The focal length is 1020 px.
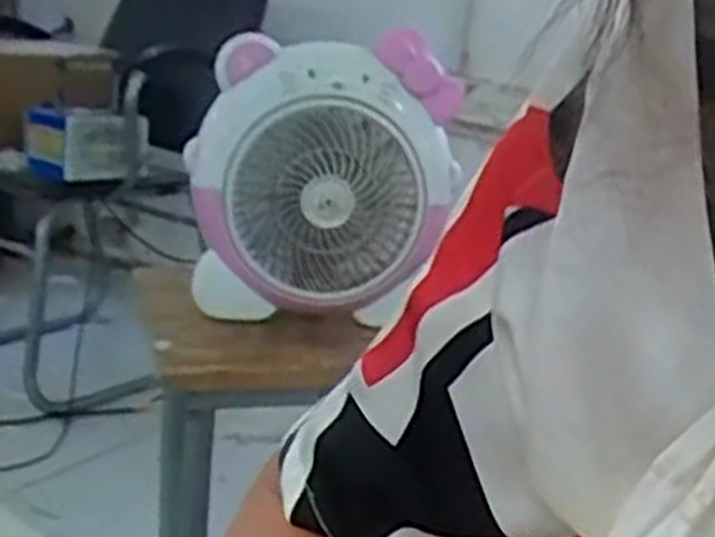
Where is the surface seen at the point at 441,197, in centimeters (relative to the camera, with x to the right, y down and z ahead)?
(8.3, -7.0, 101.4)

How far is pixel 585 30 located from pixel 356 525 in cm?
221.9

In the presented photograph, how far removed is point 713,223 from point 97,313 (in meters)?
2.373

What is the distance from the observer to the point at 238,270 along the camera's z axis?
101.3 cm

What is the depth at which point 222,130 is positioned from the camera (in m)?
0.989

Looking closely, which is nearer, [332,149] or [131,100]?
[332,149]

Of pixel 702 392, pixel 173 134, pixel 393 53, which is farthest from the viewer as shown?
pixel 173 134

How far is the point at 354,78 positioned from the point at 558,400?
779mm

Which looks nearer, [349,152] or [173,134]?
[349,152]

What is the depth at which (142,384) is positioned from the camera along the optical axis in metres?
2.145

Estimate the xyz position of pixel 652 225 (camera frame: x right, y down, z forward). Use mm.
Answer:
(71, -10, 246)

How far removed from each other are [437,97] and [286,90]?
150 millimetres

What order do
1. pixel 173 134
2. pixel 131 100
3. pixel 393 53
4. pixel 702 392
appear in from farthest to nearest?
pixel 173 134 > pixel 131 100 > pixel 393 53 > pixel 702 392

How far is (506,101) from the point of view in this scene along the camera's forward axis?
223.3 centimetres

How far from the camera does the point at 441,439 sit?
32.3cm

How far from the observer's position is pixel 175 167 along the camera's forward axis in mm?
2335

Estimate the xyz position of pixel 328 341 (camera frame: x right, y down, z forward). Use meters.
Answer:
(-0.027, 0.070, 0.975)

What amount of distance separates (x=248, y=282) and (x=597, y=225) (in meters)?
0.787

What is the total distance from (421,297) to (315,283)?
0.692 m

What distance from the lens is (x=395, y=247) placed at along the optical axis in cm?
106.1

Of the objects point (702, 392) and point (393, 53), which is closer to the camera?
point (702, 392)

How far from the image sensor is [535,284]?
10.49 inches

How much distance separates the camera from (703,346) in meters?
0.237
